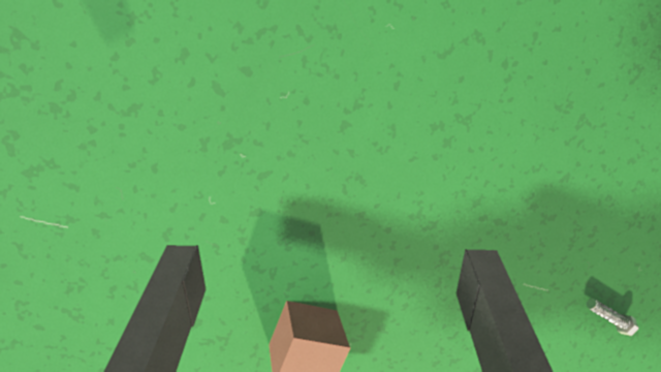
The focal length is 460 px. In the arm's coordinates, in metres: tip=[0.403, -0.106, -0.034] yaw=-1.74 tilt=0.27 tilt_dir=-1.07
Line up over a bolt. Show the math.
Bolt: pixel (614, 317)
Going straight down, the gripper lands at: (307, 206)
Error right in the picture ≈ 0.158 m
Error up in the picture ≈ -0.072 m
Picture right, in the arm's axes = (cos(yaw), sin(yaw)) = (cos(-1.74), sin(-1.74)) = (-0.168, -0.986)
Picture up, in the arm's axes = (-sin(yaw), cos(yaw)) = (0.986, -0.168)
Move = error right · picture right + error up · picture up = 0.158 · (-0.168, -0.986) + (-0.072) · (0.986, -0.168) = (-0.098, -0.144) m
Target = tip + move = (0.403, -0.106) + (-0.098, -0.144) = (0.305, -0.250) m
Length of the move = √((-0.098)² + (-0.144)²) = 0.174 m
Lined up already (within 0.02 m)? 0.174 ≥ 0.02, so no
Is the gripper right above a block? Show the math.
Block: pixel (308, 340)
Going straight down, the gripper lands at: (307, 206)
Error right in the picture ≈ -0.003 m
Error up in the picture ≈ -0.047 m
Picture right, in the arm's axes = (cos(yaw), sin(yaw)) = (cos(-1.74), sin(-1.74)) = (-0.168, -0.986)
Picture up, in the arm's axes = (-sin(yaw), cos(yaw)) = (0.986, -0.168)
Move = error right · picture right + error up · picture up = -0.003 · (-0.168, -0.986) + (-0.047) · (0.986, -0.168) = (-0.046, 0.011) m
Target = tip + move = (0.403, -0.106) + (-0.046, 0.011) = (0.357, -0.095) m
Length of the move = √((-0.046)² + 0.011²) = 0.047 m
Lined up (within 0.02 m)? 0.047 ≥ 0.02, so no
